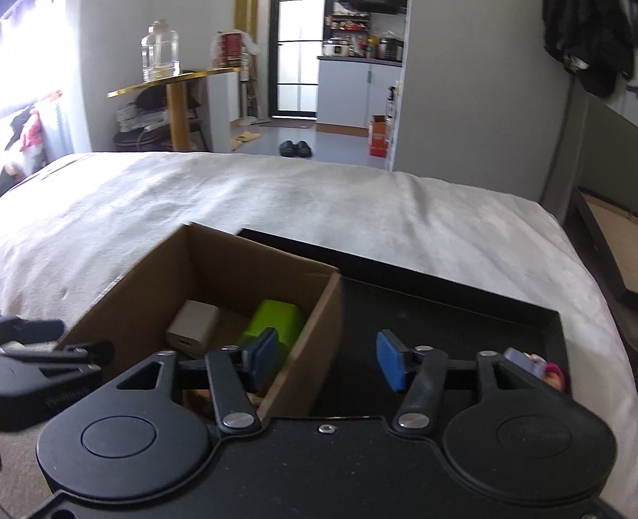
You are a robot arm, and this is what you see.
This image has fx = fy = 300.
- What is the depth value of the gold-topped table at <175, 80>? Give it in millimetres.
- That's 703 mm.
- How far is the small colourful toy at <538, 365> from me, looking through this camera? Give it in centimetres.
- Roughly 20.1 cm.
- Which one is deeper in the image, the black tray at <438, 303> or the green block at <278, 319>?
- It would be the black tray.
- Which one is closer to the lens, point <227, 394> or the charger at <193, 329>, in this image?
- Point <227, 394>, it seems.
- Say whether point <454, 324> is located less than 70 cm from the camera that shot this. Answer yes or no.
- Yes
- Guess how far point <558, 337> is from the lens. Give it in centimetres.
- It's 24.4 cm away.
